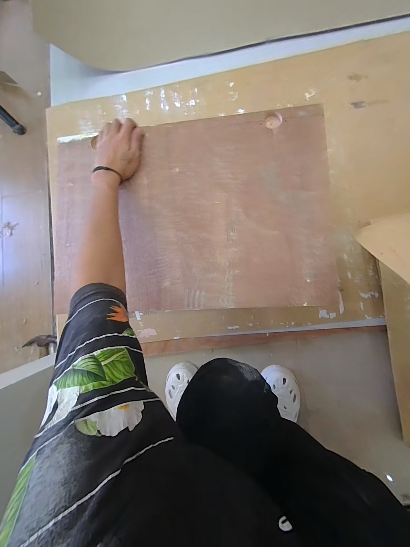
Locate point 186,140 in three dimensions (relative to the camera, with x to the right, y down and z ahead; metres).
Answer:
(-0.038, -0.271, 0.412)

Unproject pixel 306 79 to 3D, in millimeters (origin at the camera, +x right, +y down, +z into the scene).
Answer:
(304, -582, 608)

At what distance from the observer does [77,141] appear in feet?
1.43

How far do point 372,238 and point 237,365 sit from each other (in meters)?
0.30

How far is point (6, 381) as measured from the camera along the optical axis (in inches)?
16.72

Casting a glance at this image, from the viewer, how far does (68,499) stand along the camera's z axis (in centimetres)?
12.0

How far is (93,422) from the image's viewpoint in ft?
0.51

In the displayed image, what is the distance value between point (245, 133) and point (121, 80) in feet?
2.13

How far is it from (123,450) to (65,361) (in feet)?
0.32

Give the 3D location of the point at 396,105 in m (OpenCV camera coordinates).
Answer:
(0.546, -0.478, 0.575)

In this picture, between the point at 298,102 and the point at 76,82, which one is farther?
the point at 76,82

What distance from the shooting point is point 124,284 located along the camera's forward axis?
0.30 metres

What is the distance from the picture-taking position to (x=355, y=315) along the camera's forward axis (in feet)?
1.78

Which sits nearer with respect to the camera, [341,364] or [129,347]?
[129,347]

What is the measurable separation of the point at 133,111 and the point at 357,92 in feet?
2.24

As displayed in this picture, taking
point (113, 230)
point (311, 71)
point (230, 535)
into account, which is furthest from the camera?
point (311, 71)

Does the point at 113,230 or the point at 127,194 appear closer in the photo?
the point at 113,230

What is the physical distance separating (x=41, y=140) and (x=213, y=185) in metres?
0.71

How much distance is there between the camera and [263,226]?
38.2 cm

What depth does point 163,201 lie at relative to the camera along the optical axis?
406mm

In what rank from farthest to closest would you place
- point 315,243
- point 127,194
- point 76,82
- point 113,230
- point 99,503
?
point 76,82 > point 127,194 > point 315,243 > point 113,230 > point 99,503

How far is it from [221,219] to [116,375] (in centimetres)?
30.8

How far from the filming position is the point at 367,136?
22.64 inches
